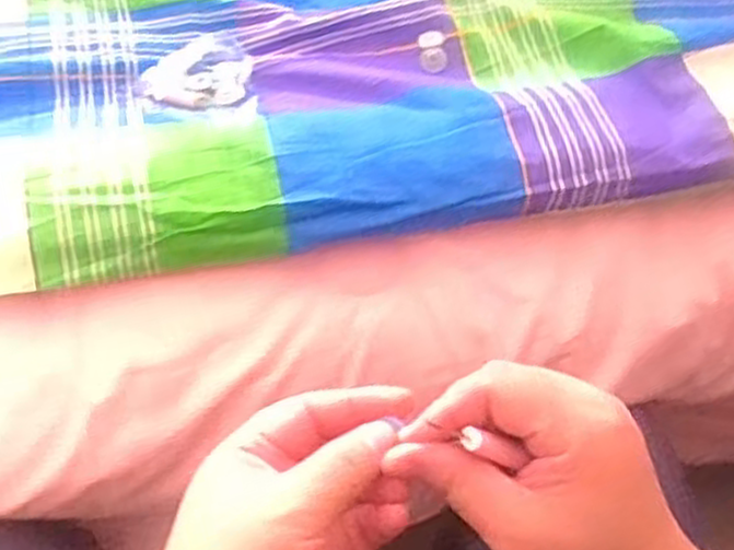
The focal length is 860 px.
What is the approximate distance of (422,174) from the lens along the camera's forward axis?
1.844ft

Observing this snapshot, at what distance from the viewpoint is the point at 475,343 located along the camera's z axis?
57.4 centimetres

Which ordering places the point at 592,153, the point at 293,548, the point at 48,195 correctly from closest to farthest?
the point at 293,548, the point at 48,195, the point at 592,153

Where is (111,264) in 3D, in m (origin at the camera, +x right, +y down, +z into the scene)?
(-0.160, -0.007, 0.534)

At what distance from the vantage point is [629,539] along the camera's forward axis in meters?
0.304

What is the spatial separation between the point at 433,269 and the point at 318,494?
292 millimetres

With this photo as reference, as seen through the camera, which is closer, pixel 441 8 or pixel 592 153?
pixel 592 153

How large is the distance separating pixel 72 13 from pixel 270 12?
5.85 inches

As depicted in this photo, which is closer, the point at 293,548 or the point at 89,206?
the point at 293,548

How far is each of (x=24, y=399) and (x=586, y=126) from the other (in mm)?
417

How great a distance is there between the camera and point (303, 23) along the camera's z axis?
650mm

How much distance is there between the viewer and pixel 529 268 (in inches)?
23.24

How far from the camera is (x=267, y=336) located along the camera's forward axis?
1.857 feet

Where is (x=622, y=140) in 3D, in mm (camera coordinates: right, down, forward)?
(179, -94, 604)

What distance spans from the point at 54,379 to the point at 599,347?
366 mm

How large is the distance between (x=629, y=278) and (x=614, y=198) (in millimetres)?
57

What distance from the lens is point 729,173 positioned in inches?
24.02

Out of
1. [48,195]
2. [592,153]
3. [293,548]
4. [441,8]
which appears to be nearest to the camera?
[293,548]

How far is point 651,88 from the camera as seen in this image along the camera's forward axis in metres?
0.633

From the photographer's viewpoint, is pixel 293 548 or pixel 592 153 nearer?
pixel 293 548

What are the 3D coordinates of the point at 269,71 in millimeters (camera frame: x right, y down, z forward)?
(-71, -148, 624)

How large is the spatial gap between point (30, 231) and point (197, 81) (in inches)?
6.65

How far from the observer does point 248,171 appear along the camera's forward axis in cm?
56.0
